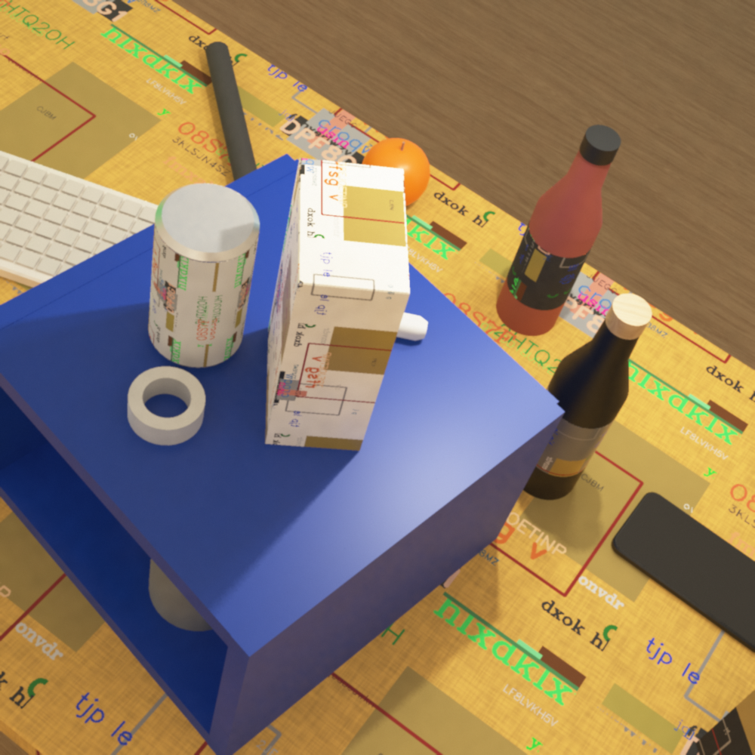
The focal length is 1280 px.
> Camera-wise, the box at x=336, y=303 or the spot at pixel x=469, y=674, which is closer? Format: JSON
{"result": "box at x=336, y=303"}
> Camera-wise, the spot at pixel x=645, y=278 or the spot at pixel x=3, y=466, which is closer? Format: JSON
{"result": "spot at pixel x=3, y=466"}
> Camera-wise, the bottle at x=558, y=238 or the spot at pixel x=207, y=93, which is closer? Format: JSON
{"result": "bottle at x=558, y=238"}
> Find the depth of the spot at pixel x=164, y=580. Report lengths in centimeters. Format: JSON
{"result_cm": 92.2}
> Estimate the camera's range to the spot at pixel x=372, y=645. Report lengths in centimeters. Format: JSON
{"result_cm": 100.6}
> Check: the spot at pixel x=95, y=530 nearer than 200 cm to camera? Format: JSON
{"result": true}
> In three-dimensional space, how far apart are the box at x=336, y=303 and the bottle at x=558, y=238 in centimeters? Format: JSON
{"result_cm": 41.3}
